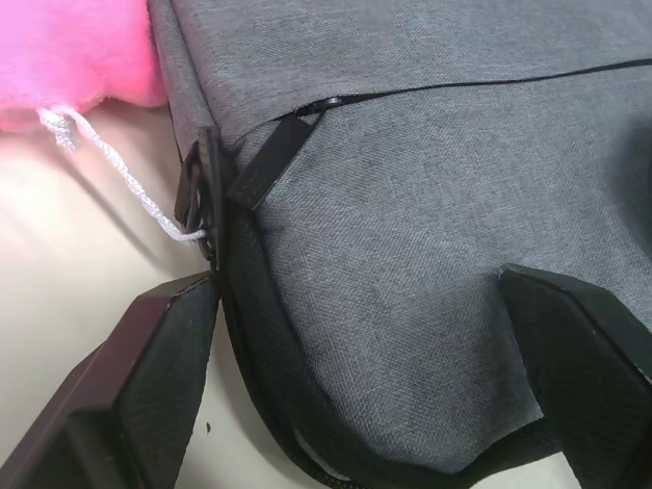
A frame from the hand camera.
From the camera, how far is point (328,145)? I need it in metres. roughly 0.100m
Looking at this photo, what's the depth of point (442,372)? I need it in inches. roughly 3.6in
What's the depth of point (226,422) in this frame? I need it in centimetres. roughly 9.7cm
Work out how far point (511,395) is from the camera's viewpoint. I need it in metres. roughly 0.096m
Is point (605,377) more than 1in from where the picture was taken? yes
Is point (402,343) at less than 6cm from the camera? no
